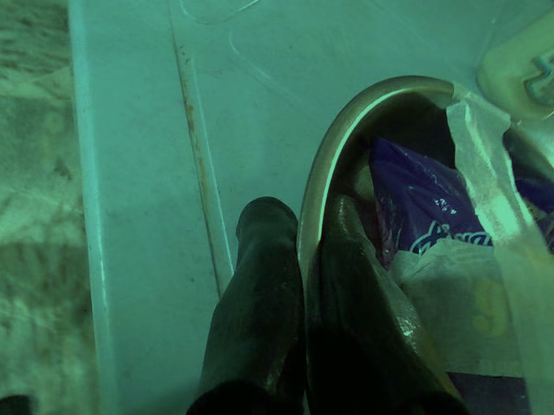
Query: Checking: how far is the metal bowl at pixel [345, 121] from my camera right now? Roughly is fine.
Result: The metal bowl at pixel [345, 121] is at a depth of 95 mm.
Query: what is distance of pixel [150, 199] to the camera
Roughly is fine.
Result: From the viewpoint of this photo, pixel [150, 199] is 110 mm away.
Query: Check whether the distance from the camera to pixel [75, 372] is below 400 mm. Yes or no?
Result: No.
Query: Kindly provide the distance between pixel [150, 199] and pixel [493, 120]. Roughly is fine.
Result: Pixel [150, 199] and pixel [493, 120] are 120 mm apart.
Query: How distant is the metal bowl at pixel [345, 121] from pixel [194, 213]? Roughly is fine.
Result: Pixel [194, 213] and the metal bowl at pixel [345, 121] sit about 55 mm from each other.
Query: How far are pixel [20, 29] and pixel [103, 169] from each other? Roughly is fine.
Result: Going straight from pixel [20, 29] to pixel [103, 169] covers 946 mm.
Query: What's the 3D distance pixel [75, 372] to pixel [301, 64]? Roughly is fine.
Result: Between pixel [75, 372] and pixel [301, 64], the distance is 677 mm.
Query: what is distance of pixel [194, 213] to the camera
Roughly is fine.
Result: In this image, the depth of pixel [194, 213] is roughly 114 mm.
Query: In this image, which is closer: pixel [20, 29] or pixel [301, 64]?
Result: Comparing pixel [20, 29] with pixel [301, 64], the nearer to the camera is pixel [301, 64].
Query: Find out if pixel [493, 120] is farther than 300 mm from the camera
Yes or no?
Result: No.
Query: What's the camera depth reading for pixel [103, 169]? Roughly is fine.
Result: The camera depth at pixel [103, 169] is 108 mm.
